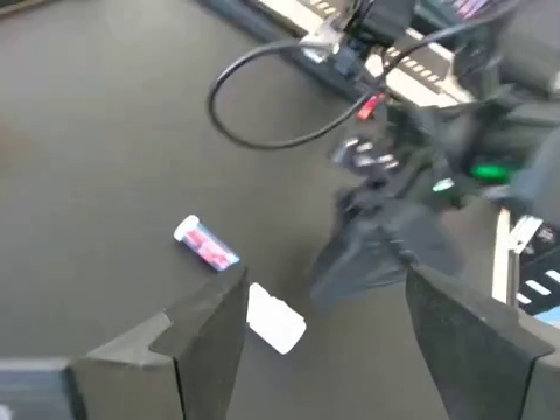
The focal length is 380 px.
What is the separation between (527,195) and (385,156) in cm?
10.3

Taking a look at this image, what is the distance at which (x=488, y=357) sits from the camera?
0.067 meters

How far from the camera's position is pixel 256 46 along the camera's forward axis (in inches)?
23.71

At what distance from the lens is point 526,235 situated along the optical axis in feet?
1.787

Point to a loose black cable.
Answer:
(212, 100)

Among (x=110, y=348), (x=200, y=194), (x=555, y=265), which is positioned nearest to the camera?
(x=110, y=348)

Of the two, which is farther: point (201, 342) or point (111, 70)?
point (111, 70)

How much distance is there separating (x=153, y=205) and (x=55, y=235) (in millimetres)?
88

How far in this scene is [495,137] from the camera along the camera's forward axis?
266mm

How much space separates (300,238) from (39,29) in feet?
1.312

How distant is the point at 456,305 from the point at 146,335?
0.201 feet

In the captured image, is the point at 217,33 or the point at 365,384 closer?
the point at 365,384

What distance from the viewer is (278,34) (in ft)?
2.016

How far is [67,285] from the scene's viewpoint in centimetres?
31.2

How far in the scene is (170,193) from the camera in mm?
396

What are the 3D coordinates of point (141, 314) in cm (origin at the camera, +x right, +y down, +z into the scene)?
(-11.6, 8.8, 32.0)

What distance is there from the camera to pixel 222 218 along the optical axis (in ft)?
1.315

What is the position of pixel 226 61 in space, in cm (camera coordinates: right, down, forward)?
(-7.7, -21.7, 55.4)
